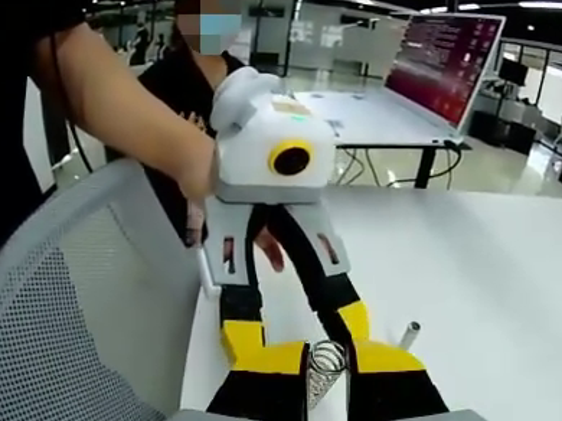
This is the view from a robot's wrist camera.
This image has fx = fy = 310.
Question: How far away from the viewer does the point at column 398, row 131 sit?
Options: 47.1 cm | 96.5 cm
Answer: 47.1 cm

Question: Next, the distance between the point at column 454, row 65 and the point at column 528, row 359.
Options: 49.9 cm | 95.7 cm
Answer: 49.9 cm

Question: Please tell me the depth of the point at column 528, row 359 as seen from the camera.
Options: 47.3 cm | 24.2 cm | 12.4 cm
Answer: 24.2 cm

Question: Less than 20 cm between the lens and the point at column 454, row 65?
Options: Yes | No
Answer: No

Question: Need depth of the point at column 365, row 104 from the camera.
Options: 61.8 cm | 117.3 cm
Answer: 61.8 cm

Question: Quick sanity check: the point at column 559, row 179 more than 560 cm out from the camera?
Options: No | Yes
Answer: No

